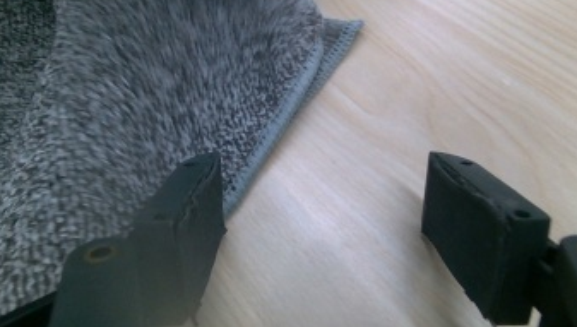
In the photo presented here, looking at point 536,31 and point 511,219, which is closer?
point 511,219

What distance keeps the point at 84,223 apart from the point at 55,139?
26 millimetres

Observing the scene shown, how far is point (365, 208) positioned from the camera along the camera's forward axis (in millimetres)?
111

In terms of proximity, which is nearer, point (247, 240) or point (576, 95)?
point (247, 240)

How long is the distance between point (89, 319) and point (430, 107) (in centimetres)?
11.7

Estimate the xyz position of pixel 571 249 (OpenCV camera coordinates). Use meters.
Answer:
(0.047, 0.014, 0.062)

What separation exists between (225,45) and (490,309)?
0.11 m

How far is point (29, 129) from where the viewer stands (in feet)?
0.34

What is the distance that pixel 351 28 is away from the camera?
5.79 inches

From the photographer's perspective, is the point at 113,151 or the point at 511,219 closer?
the point at 511,219

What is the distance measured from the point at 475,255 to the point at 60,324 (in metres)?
0.07

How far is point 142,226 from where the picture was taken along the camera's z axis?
2.56 inches

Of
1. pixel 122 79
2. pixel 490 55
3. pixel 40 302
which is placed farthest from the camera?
pixel 490 55

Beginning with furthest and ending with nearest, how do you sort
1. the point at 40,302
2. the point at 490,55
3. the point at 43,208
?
1. the point at 490,55
2. the point at 43,208
3. the point at 40,302

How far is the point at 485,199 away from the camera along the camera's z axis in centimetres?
7.1

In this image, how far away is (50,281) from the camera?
8.7cm

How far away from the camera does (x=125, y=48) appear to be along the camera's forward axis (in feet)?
0.39

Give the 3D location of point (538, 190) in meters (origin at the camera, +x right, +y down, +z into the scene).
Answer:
(0.075, 0.008, 0.111)

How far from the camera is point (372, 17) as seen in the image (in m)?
0.15

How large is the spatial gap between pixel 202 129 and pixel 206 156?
0.072 ft

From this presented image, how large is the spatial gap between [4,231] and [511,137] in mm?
148

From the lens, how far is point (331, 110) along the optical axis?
13.0 centimetres

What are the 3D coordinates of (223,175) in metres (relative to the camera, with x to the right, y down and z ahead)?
(-0.018, 0.003, 0.106)
